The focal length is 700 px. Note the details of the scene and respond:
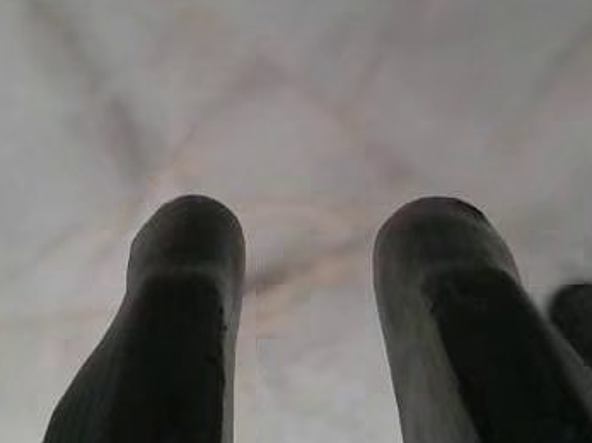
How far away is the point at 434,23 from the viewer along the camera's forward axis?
631 mm

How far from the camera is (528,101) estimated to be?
620 mm

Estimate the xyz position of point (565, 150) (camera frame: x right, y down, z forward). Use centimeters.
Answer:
(23.1, -6.1, 61.6)

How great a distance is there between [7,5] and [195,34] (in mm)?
203

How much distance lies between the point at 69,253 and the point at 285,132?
0.796 feet

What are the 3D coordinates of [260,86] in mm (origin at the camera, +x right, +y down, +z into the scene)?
(-34, -126, 652)

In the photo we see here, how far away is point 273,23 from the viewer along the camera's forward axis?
650mm

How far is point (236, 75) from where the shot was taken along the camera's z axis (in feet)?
2.148

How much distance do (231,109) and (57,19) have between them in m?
0.202

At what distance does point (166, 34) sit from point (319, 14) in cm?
14.7

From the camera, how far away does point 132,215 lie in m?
0.669

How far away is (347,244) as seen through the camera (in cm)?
64.1

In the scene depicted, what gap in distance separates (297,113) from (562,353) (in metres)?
0.587

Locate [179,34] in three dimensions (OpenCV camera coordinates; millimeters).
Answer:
(-111, -178, 662)

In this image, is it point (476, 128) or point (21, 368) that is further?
point (21, 368)

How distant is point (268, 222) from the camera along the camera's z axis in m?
0.651

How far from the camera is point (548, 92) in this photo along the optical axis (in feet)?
2.026

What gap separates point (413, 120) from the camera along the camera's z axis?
633 millimetres

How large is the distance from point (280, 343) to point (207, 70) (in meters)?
0.263
